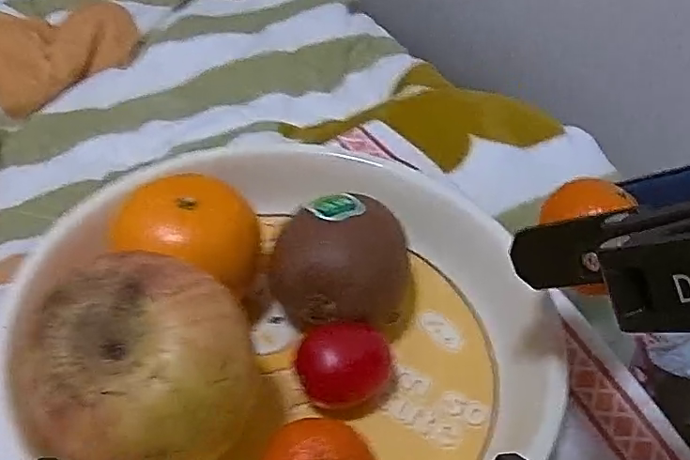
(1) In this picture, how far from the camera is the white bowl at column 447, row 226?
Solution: 28.2 cm
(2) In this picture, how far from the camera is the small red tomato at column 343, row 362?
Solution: 23.2 cm
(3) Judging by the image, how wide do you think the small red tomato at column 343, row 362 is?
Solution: 3.2 cm
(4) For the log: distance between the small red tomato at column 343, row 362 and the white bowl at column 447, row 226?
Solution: 8.6 cm
